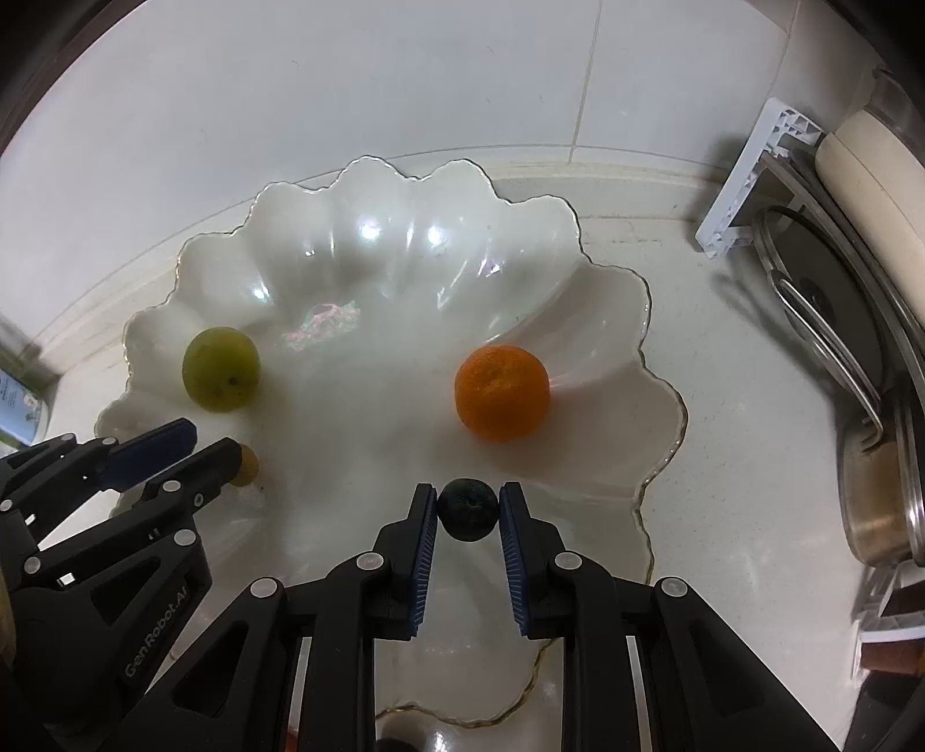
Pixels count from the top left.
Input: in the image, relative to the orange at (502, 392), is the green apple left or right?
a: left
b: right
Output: a
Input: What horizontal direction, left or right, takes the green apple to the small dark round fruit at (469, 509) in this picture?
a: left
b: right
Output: b
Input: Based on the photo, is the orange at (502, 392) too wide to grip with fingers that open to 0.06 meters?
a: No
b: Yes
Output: a
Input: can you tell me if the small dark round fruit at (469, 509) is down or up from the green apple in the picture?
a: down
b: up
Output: a
